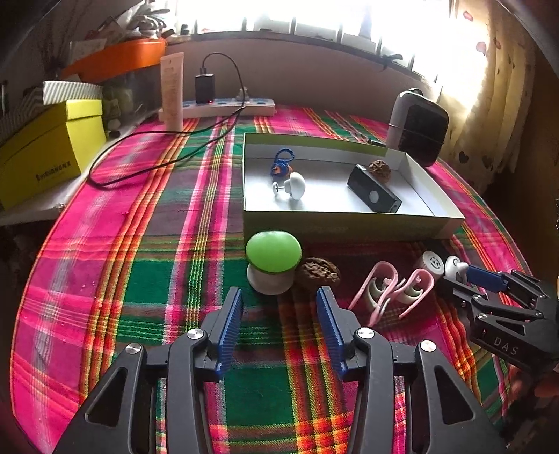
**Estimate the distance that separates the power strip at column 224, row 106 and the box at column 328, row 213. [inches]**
14.4in.

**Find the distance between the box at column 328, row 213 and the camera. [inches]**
5.8in.

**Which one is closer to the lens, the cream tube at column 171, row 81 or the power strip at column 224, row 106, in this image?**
The cream tube.

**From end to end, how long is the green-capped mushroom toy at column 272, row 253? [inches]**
1.6in.

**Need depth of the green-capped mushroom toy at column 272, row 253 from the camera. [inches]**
5.0in.

